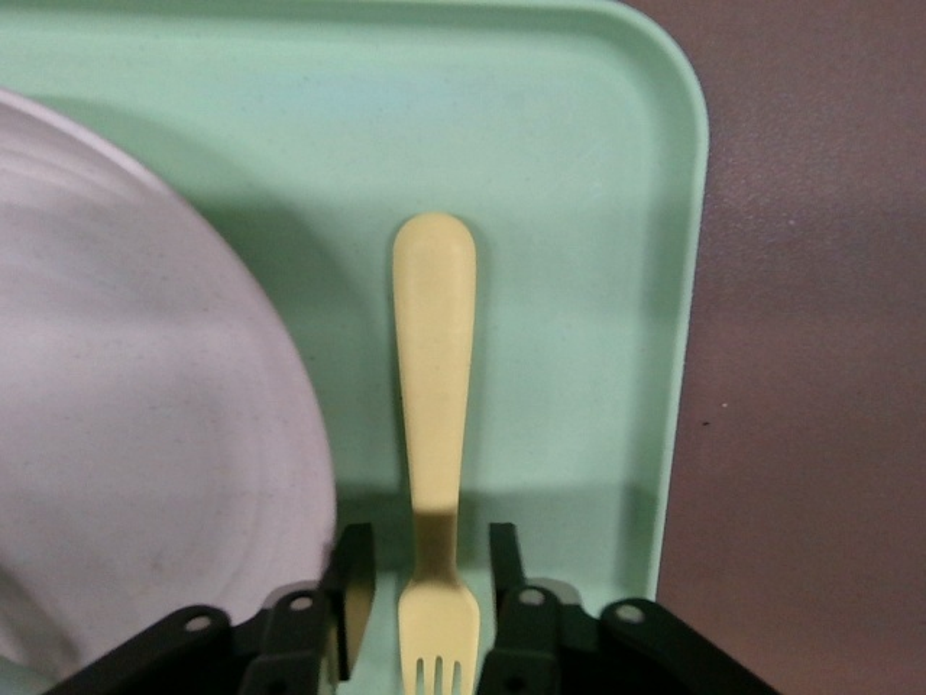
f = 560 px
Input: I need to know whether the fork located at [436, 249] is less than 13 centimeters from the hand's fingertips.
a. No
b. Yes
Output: b
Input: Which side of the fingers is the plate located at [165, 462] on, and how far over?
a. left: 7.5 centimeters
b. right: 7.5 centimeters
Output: a
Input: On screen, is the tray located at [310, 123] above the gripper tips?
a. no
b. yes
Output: b
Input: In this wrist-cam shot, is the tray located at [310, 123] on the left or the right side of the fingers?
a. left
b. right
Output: a
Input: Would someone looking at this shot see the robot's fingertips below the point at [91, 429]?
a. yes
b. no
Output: a
